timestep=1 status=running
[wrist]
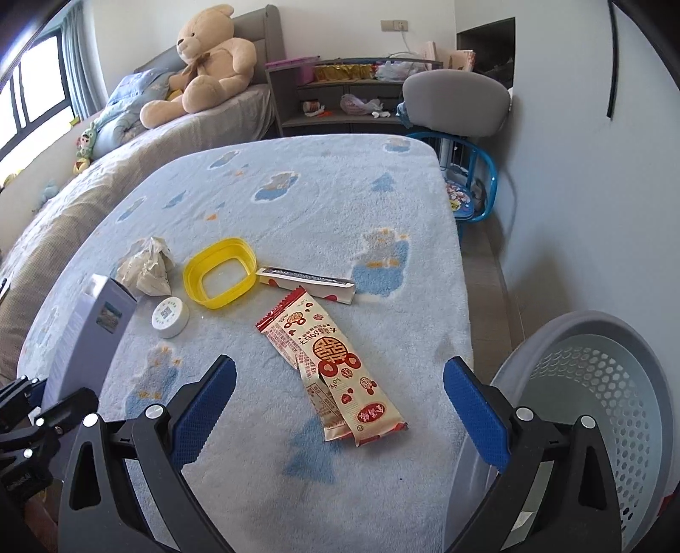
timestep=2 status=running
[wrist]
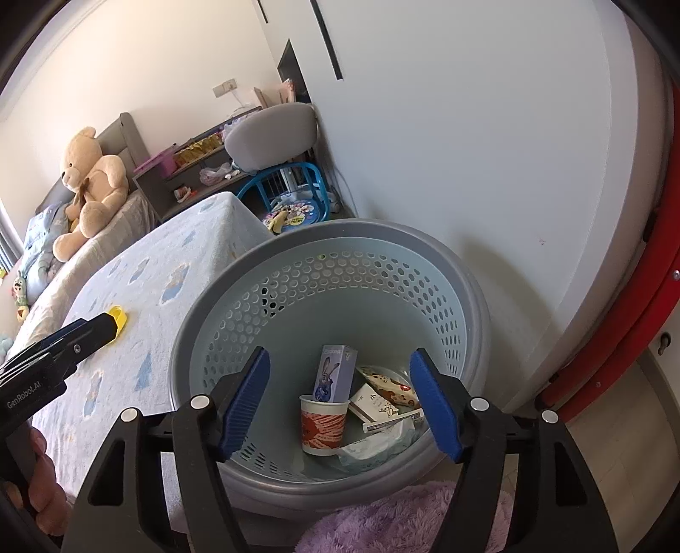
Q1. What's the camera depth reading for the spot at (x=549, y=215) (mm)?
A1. ~142 mm.

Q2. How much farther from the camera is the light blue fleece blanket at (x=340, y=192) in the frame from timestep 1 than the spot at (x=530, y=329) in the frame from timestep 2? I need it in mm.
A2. 106 mm.

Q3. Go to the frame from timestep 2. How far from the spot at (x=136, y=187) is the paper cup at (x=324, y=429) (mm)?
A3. ~1933 mm.

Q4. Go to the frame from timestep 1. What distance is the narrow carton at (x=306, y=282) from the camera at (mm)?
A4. ~205 mm.

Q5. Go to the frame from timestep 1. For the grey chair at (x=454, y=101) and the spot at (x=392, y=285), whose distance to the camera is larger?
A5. The grey chair at (x=454, y=101).

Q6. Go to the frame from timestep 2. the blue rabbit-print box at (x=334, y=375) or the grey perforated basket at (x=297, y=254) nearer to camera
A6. The grey perforated basket.

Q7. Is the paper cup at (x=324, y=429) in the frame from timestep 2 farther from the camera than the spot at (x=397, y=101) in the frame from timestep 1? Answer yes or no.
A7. No.

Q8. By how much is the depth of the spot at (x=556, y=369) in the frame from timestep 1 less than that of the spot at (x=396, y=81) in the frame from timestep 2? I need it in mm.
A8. 75 mm.

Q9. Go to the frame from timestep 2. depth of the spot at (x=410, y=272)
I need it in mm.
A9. ~255 mm.

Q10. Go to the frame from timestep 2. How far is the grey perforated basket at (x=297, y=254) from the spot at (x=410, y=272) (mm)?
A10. ~126 mm.

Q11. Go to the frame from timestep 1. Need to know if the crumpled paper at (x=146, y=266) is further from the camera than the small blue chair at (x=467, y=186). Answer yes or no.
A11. No.

